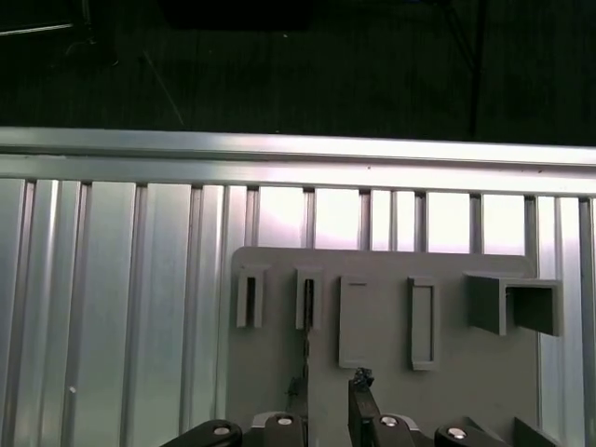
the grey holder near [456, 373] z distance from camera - 0.25 m
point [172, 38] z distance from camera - 1.09 m
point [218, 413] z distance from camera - 0.25 m
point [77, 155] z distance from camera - 0.26 m
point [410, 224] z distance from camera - 0.26 m
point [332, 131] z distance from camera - 1.07 m
